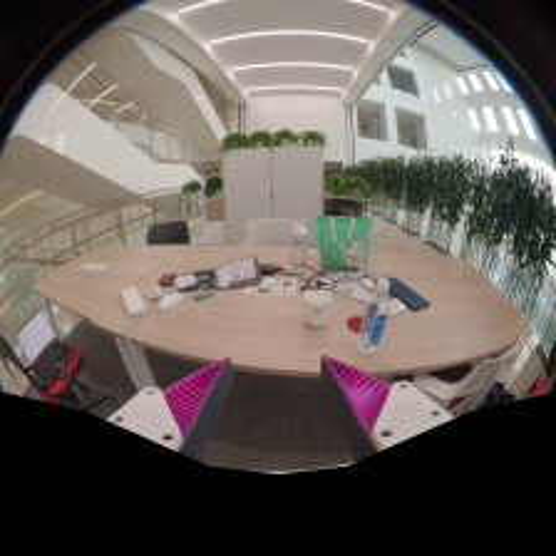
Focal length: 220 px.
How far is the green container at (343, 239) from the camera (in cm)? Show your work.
Actual size ≈ 24.7 cm
Edges: (318, 244), (368, 244)
Size in the image = 368 - 318 = 50 px
Depth = focal length * actual size / size in the image = 220 * 24.7 / 50 = 108.7 cm
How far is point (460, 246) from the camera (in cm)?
236.6
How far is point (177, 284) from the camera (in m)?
0.866
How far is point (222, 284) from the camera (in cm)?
89.7
